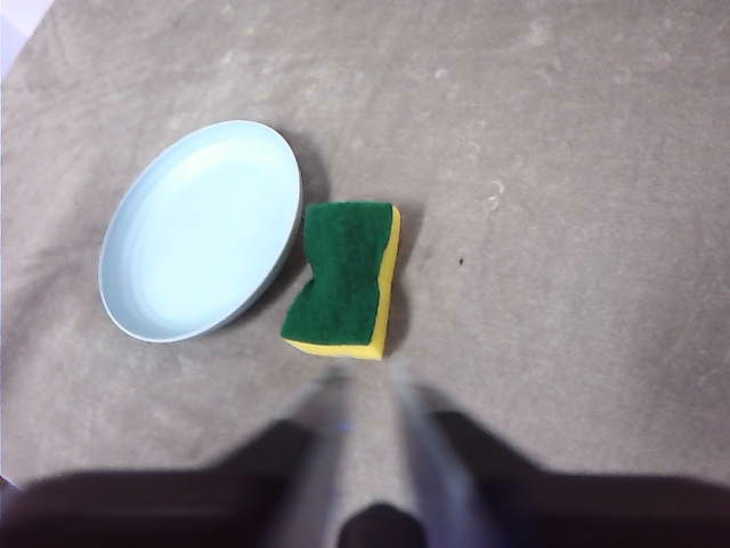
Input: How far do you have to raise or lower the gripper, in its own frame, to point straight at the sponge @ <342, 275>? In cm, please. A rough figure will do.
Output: 3 cm down.
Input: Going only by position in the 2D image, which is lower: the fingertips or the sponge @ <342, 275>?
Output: The fingertips.
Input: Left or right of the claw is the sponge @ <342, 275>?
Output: Left.
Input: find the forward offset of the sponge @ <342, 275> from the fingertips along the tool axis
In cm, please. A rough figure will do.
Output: About 14 cm.
